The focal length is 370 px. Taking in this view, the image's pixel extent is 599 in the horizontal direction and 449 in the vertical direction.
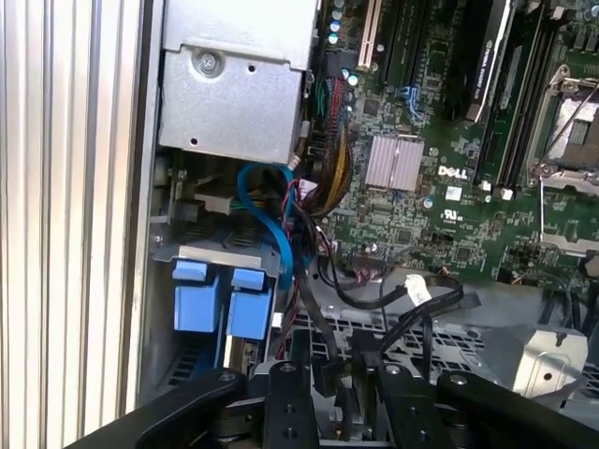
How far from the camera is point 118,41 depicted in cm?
15.6

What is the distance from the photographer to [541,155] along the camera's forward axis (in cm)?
31.6

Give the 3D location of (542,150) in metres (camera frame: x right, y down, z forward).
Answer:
(0.208, -0.068, 0.315)

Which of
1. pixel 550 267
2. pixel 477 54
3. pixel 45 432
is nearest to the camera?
pixel 45 432

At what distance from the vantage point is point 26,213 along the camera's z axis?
0.171 meters

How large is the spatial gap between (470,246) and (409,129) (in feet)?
0.396

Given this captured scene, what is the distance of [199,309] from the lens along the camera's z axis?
202 mm

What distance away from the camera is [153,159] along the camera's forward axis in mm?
176

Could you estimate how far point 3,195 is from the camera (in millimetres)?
169

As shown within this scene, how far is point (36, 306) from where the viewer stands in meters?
0.182

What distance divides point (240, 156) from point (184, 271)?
2.65 inches

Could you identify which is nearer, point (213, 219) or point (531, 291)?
point (213, 219)

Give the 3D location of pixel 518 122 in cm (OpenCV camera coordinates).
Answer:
(17.3, -8.5, 29.1)

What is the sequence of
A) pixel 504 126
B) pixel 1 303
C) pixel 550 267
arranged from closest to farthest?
pixel 1 303 → pixel 504 126 → pixel 550 267

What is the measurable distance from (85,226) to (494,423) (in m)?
0.179

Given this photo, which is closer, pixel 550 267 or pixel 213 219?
pixel 213 219

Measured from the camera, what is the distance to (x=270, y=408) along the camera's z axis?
89 mm

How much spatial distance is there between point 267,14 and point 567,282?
35.2cm

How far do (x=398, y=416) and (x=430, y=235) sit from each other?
0.879ft

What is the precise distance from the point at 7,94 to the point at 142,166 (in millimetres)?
62

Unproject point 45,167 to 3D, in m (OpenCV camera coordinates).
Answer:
(-0.116, -0.028, 0.167)

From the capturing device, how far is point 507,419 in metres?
0.089

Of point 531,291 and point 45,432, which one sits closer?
point 45,432
